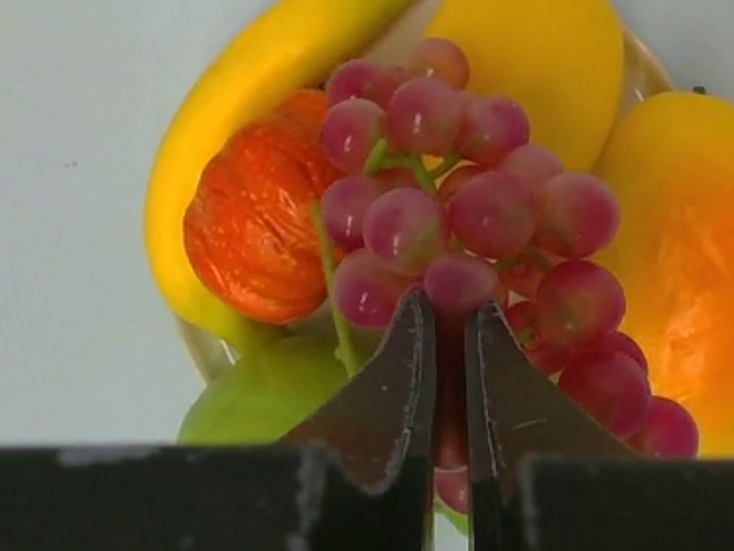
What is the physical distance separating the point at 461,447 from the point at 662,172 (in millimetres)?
136

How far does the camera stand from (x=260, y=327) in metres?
0.30

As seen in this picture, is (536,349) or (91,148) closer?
(536,349)

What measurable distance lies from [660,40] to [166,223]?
191mm

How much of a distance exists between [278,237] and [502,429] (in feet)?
0.51

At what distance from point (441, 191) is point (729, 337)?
0.353 ft

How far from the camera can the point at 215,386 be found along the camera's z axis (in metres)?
0.27

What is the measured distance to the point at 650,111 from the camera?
221 millimetres

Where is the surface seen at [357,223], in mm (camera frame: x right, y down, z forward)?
(-2, -11, 168)

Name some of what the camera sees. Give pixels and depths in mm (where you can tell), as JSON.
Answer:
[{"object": "red round fruit", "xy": [256, 217], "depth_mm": 231}, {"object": "green apple", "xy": [266, 394], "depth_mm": 252}, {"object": "plate", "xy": [638, 63]}, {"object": "lemon", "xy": [542, 42], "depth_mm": 216}, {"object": "banana", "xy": [266, 69], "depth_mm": 265}, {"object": "orange fruit", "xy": [699, 256], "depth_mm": 214}]

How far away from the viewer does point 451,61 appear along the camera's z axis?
19.6cm

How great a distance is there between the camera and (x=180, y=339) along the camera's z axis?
33.0cm

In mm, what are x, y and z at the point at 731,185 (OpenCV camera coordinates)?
(105, -26, 211)

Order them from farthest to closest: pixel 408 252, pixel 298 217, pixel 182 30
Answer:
pixel 182 30, pixel 298 217, pixel 408 252

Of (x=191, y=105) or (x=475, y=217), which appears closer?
(x=475, y=217)

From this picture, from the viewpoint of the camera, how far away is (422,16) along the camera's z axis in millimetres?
269

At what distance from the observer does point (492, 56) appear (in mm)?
218

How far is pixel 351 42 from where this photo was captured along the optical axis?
0.866 feet
